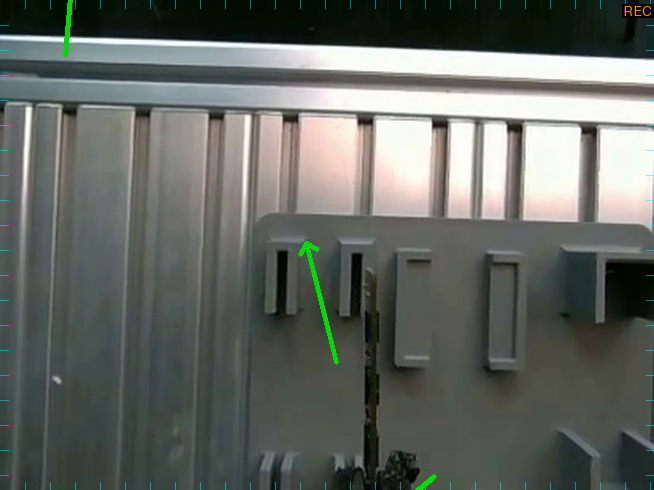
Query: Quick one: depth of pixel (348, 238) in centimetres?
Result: 32.5 centimeters
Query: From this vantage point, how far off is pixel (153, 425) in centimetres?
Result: 33.3 centimeters
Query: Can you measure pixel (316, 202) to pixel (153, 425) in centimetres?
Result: 14.6 centimeters
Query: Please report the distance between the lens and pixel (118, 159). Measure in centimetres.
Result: 33.3 centimeters
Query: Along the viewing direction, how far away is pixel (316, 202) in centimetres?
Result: 33.2 centimeters
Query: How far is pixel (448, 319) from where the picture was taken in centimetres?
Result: 32.5 centimeters
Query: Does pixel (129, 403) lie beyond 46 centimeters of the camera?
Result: nope
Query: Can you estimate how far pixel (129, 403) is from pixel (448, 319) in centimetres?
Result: 17.3 centimeters
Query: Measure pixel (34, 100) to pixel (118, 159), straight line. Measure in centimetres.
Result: 5.6 centimeters
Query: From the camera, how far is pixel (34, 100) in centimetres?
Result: 33.4 centimeters
